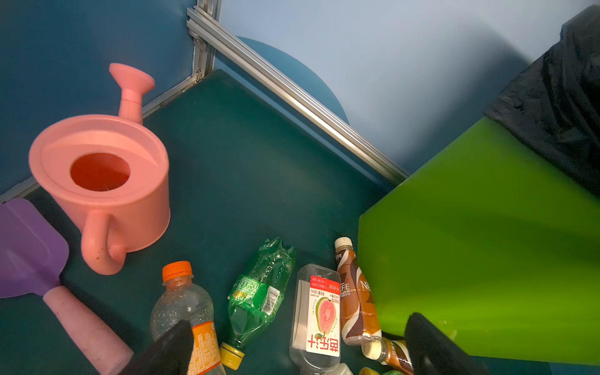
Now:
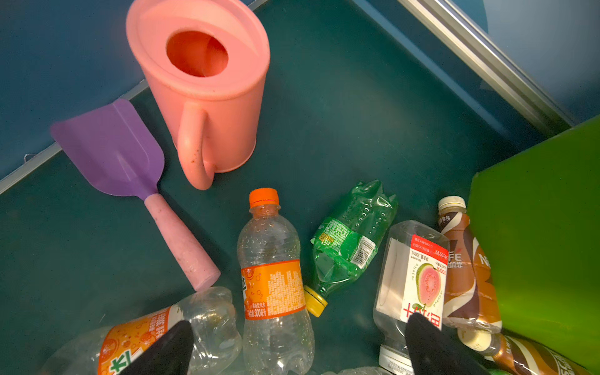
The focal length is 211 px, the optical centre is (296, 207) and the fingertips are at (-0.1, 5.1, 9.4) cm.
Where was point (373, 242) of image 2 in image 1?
[278, 290]
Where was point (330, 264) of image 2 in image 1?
[244, 317]
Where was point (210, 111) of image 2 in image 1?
[114, 213]
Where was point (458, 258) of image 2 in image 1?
[347, 287]
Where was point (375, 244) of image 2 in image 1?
[279, 291]
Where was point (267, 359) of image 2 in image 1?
out of view
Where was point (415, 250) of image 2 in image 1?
[314, 288]
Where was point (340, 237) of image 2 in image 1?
[251, 291]
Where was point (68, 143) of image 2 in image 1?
out of view
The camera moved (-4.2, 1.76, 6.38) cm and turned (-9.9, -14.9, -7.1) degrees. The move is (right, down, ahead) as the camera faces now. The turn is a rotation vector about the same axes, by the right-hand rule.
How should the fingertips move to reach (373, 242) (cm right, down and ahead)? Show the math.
In image 1: (278, 290)
Lens distortion: small
Corrected for the turn = (278, 290) rotated by (9.9, 14.9, 7.1) degrees = (325, 251)
Shift in x = 325 − 373 = -48 px
Pixels from centre = 325 − 296 = 29 px
Depth = (focal length × move right − pixels from centre × move ahead) ÷ shift = (211 × (-4.2) − 29 × 6.38) ÷ (-48) = (-886.2 − 185.02) ÷ (-48) = -1071.22 ÷ (-48) = 22.3 cm
Right of the camera ≈ 8.2 cm
Down from the camera ≈ 3.5 cm
Offset = (right, down, depth) − fingertips = (8.2, 3.5, 22.3) − (-0.1, 5.1, 9.4) = (8.3, -1.6, 12.9) cm
Between the fingers? no
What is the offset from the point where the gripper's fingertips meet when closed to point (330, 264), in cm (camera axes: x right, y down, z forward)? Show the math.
In image 1: (244, 317)
Lens distortion: small
Corrected for the turn = (244, 317) rotated by (9.9, 14.9, 7.1) degrees = (292, 268)
Shift in x = 292 − 330 = -38 px
Pixels from centre = 292 − 296 = -4 px
Depth = (focal length × move right − pixels from centre × move ahead) ÷ shift = (211 × (-4.2) − (-4) × 6.38) ÷ (-38) = (-886.2 − (-25.52)) ÷ (-38) = -860.68 ÷ (-38) = 22.6 cm
Right of the camera ≈ 3.7 cm
Down from the camera ≈ 5.7 cm
Offset = (right, down, depth) − fingertips = (3.7, 5.7, 22.6) − (-0.1, 5.1, 9.4) = (3.8, 0.6, 13.2) cm
Between the fingers? no
